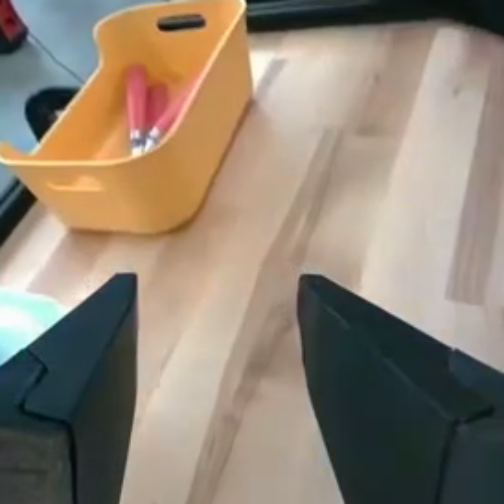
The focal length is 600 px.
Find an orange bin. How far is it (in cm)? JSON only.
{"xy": [109, 190], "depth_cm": 37.8}
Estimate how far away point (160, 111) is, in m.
0.507
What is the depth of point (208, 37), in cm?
49.4
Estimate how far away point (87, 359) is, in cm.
7.1
